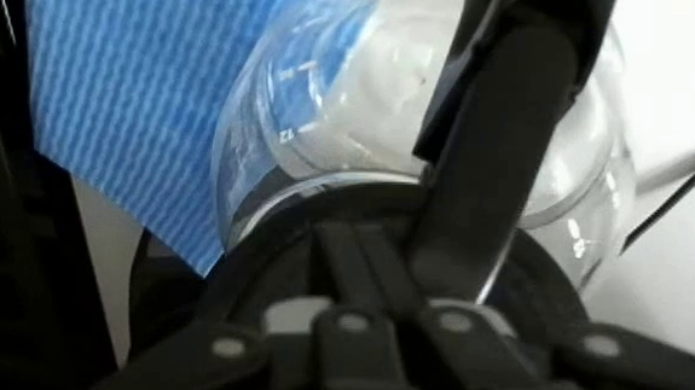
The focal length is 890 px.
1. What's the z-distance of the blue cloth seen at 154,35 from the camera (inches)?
16.2 inches.
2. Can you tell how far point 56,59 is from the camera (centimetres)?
42.5 centimetres.
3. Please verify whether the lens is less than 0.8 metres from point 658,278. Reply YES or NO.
YES.
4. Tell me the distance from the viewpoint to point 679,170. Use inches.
16.4 inches.
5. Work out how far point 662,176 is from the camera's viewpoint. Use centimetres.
42.1 centimetres.
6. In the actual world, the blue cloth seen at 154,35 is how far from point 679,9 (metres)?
0.221 metres.
